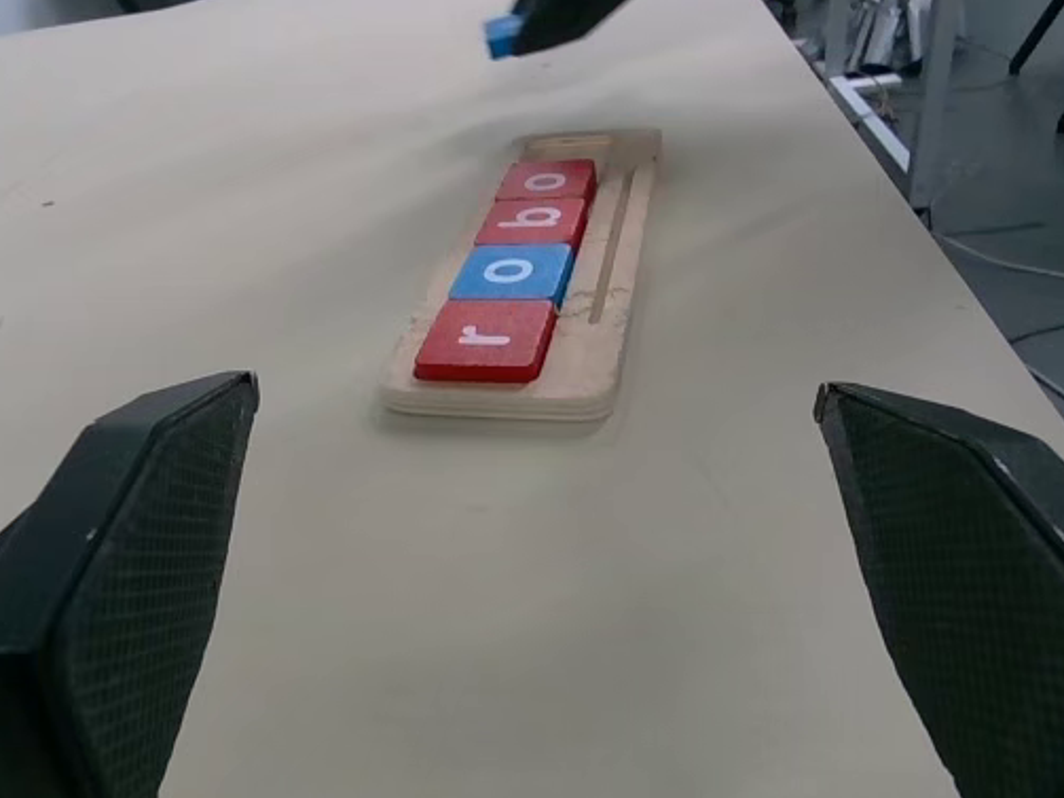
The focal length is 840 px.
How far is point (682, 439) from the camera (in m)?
0.185
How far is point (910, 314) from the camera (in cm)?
21.0
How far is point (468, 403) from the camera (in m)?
0.194
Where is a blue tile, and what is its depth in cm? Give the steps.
Position in the image: (500, 274)
Endpoints: (463, 270), (570, 274)
Size in the image = sqrt((570 - 463)^2 + (274 - 270)^2) = 107 px
Actual size: about 3.1 cm
Depth = focal length * actual size / size in the image = 840 * 3.1 / 107 = 24.3 cm
